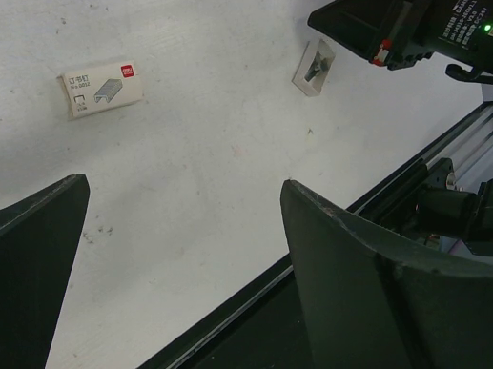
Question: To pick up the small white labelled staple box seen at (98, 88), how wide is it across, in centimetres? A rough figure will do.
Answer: Approximately 3 centimetres

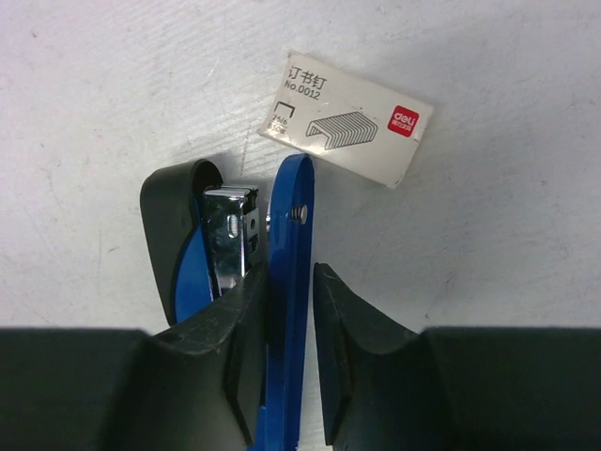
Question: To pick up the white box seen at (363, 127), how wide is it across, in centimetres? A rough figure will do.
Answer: Approximately 3 centimetres

